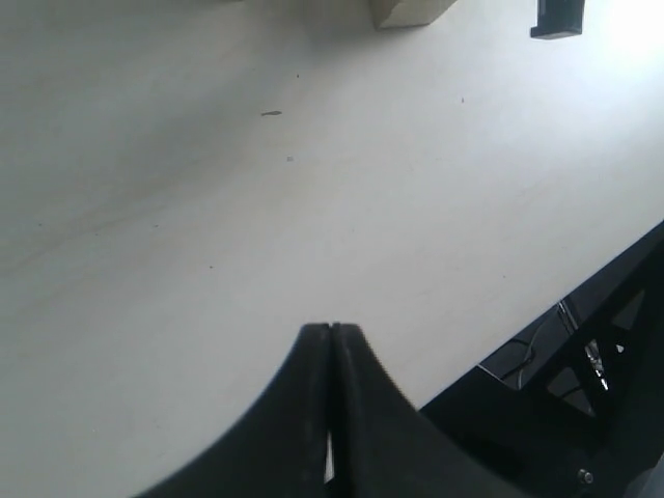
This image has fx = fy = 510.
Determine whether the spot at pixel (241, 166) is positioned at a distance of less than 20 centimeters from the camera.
no
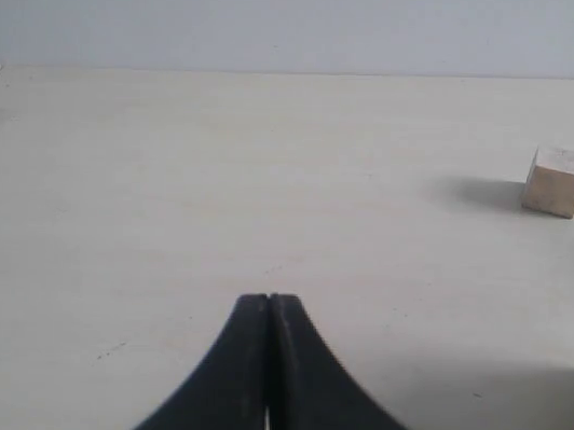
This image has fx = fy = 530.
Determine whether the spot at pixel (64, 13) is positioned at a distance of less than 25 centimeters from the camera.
no
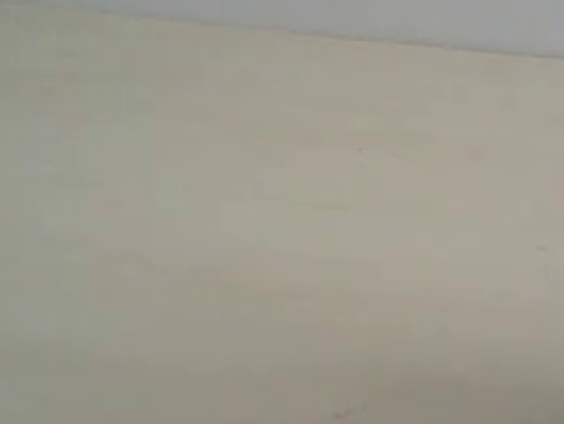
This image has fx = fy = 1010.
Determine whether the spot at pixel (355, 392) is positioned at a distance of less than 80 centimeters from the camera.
yes
